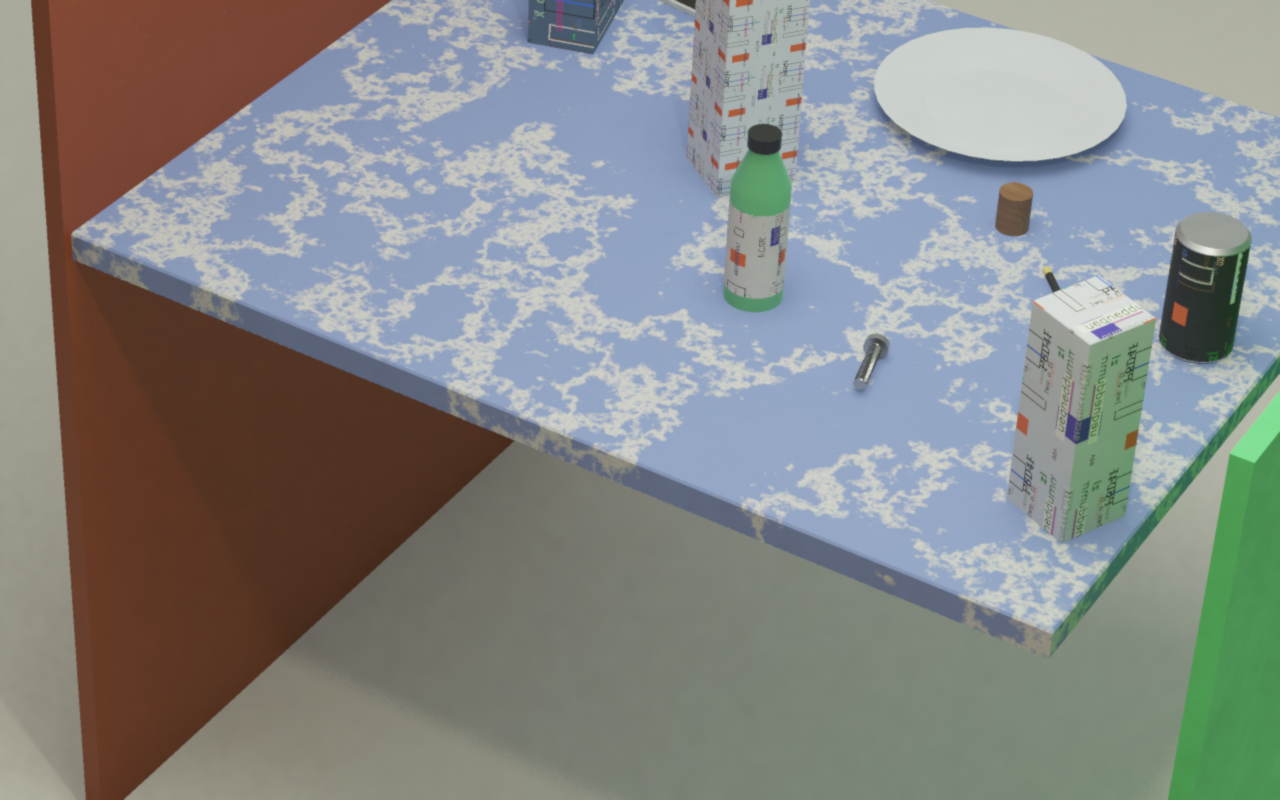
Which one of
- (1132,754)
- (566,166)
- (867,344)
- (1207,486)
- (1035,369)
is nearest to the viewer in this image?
(1035,369)

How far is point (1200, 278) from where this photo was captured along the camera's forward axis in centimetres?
306.3

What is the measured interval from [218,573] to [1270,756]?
117.5 cm

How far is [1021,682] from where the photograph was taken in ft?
12.67

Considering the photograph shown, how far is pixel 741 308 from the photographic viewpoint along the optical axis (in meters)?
3.15

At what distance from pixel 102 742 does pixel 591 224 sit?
2.552 ft

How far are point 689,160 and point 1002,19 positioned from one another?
5.740 ft

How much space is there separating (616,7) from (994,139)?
1.383 feet

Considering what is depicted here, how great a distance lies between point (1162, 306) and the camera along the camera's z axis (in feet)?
10.46

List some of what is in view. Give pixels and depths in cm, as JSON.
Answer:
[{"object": "can", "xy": [1204, 287], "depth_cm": 306.7}, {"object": "bottle", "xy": [758, 224], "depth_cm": 309.8}]

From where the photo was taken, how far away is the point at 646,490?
9.778 ft

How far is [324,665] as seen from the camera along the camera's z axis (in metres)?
3.83

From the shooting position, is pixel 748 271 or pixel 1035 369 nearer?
pixel 1035 369

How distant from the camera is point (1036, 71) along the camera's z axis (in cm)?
349.3

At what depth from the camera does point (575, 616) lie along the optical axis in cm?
391.8

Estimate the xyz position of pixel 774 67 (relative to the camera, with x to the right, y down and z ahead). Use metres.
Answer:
(0.123, -0.303, 3.236)

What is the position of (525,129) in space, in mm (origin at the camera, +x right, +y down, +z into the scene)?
(-109, -258, 3381)

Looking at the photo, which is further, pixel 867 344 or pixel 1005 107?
pixel 1005 107
